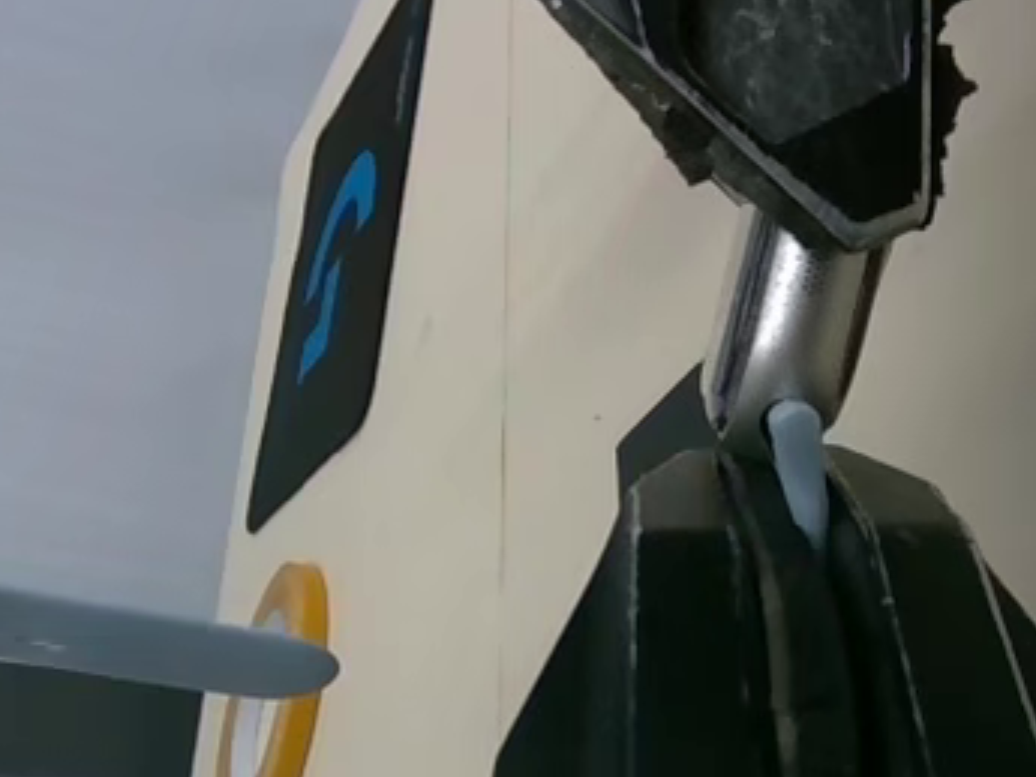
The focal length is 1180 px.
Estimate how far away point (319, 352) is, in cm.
57.8
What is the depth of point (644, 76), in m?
0.07
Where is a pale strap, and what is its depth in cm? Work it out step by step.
Pixel: (800, 469)
Edge pixels: (788, 399), (817, 546)
Apparent size = sqrt((817 - 788)^2 + (546 - 399)^2) = 150 px
Actual size: about 1.0 cm
Distance = focal length * actual size / apparent size = 1180 * 1.0 / 150 = 7.9 cm
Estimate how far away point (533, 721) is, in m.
0.07
